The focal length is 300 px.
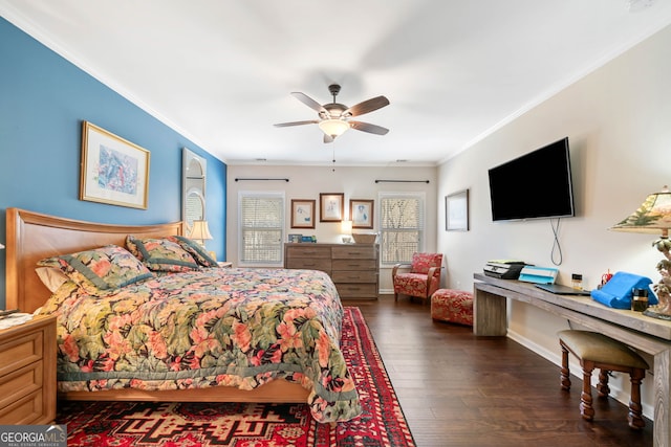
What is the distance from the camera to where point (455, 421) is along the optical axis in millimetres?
1920

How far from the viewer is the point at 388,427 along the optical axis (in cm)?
184

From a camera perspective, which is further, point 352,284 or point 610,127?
point 352,284

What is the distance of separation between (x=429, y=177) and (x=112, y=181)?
508 cm

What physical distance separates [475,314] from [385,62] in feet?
9.48

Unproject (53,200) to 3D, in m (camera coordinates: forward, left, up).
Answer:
(2.29, 2.11, 0.17)

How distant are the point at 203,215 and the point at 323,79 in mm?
3108

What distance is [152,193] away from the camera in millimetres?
3508

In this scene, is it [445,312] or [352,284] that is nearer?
[445,312]

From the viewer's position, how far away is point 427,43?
2.20 meters

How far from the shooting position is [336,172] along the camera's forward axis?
598 cm

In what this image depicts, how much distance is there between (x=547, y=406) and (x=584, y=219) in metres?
1.50

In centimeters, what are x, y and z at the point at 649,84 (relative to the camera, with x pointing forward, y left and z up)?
(202, -209, 93)

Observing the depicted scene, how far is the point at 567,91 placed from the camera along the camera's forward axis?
271 centimetres

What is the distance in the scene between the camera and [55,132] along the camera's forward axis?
2.28 metres

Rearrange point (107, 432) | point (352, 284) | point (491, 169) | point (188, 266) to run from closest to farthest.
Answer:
point (107, 432) → point (188, 266) → point (491, 169) → point (352, 284)

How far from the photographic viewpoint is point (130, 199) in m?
3.10

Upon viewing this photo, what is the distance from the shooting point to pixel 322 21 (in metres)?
1.98

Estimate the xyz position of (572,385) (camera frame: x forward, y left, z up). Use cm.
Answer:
(238, -186, -127)

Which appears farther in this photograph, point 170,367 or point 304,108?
point 304,108

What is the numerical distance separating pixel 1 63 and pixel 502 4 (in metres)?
3.11

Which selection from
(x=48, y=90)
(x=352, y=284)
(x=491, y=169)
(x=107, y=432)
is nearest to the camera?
(x=107, y=432)

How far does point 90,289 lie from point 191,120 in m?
2.46
